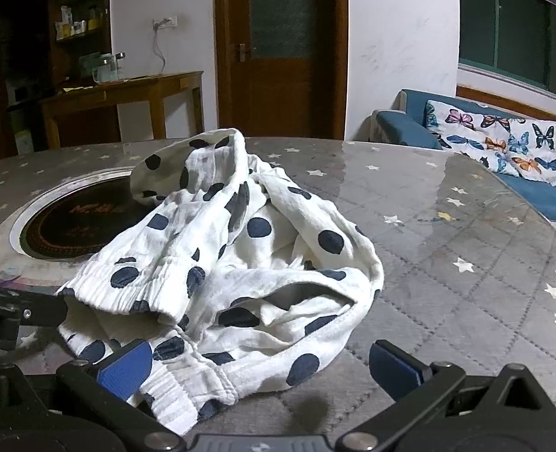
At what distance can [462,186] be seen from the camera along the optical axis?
1.541ft

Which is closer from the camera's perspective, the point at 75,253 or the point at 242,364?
the point at 242,364

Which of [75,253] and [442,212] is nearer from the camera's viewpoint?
[75,253]

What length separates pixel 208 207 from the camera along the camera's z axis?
0.744ft

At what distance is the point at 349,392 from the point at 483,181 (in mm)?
490

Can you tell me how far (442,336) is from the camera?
7.92 inches

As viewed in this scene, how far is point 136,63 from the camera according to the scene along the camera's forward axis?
2.118 metres

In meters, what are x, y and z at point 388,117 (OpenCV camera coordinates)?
(0.614, -0.610, 1.746)

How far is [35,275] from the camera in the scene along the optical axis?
250 millimetres

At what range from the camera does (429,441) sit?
0.158 feet

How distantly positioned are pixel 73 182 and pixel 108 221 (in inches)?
7.61

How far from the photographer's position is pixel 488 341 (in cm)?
19.3

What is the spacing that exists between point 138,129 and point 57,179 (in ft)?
6.879

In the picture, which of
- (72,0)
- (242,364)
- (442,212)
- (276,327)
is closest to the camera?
(242,364)

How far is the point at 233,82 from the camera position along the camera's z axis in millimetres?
2276

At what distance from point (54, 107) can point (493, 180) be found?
1.988 m

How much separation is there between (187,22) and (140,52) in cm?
41.4

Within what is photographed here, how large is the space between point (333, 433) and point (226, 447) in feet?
0.388

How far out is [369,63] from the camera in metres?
1.991

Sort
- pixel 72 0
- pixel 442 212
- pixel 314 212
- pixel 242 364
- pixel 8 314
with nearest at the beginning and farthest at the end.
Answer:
1. pixel 8 314
2. pixel 242 364
3. pixel 314 212
4. pixel 442 212
5. pixel 72 0

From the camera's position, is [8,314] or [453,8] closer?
[8,314]

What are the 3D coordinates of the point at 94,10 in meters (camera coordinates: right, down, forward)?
(-1.437, -1.809, 2.032)

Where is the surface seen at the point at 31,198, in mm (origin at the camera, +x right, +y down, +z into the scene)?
(-376, -52, 418)
